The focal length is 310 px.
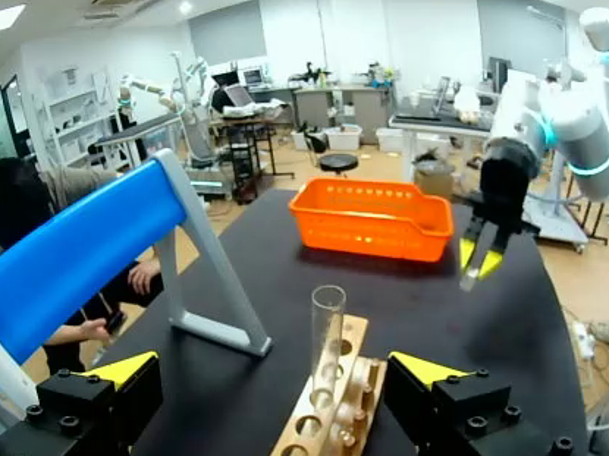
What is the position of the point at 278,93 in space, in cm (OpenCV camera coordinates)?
(-40.8, -232.9, 500.7)

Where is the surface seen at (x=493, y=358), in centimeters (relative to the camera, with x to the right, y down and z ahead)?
(26.0, 16.9, 33.7)

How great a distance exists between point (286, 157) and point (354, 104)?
1096 millimetres

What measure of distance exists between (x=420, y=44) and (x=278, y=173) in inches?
130.03

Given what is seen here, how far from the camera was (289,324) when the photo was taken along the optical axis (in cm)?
43.2

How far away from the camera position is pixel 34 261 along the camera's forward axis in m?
0.16

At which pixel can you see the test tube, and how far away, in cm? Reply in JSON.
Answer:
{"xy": [326, 330], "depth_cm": 18.5}

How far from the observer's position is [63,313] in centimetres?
17.3

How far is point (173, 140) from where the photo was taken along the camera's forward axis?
13.860 ft

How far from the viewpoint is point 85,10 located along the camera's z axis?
2.54 m

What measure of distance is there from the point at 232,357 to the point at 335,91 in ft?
13.76

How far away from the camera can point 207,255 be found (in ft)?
1.05

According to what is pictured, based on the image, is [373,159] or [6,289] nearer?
[6,289]

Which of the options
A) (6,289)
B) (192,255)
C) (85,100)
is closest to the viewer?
(6,289)

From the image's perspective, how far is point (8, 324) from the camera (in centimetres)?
13.1

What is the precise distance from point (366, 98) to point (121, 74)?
388.4 cm

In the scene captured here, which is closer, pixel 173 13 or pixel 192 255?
pixel 192 255

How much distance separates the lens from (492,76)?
3.92 metres
